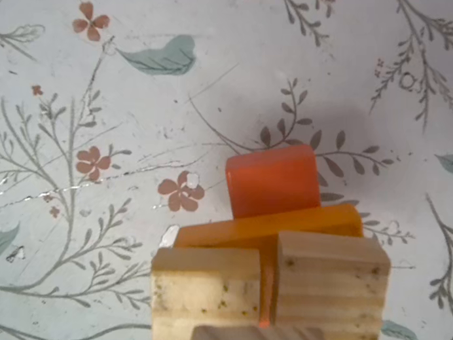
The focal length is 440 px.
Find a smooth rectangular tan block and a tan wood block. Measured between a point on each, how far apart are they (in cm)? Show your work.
Smooth rectangular tan block: at (334, 270), depth ≈ 11.8 cm
Tan wood block: at (207, 282), depth ≈ 11.8 cm
Difference in the image plane ≈ 3.4 cm
Depth difference = 11.8 − 11.8 = 0.0 cm
Distance = √(difference in the image plane² + depth difference²) = √(3.4² + 0.0²) = 3.4 cm
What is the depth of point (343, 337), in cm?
12.3
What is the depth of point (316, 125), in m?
0.170
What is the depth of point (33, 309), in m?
0.184
